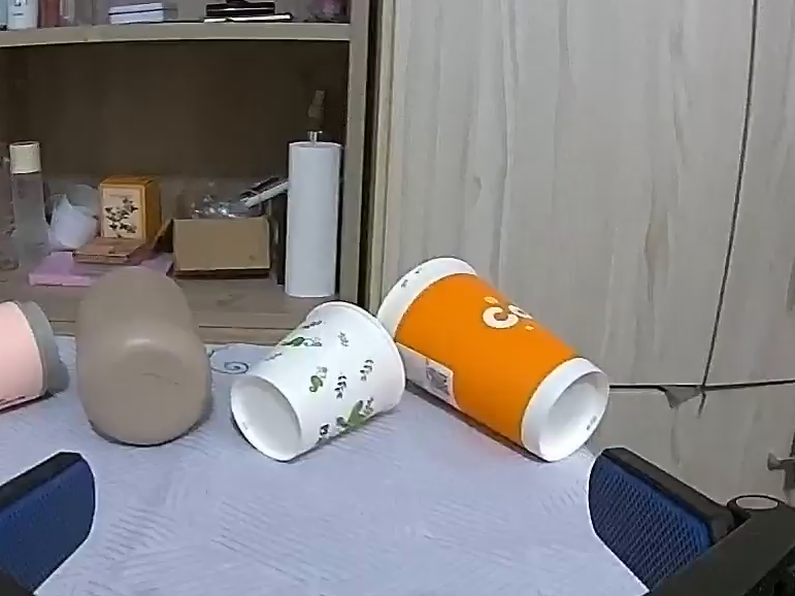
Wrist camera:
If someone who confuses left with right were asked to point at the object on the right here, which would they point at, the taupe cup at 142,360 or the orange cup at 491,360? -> The taupe cup.
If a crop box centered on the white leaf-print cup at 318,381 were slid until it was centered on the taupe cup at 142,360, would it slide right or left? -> Left.
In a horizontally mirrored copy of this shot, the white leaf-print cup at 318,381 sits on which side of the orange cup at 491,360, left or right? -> Right.
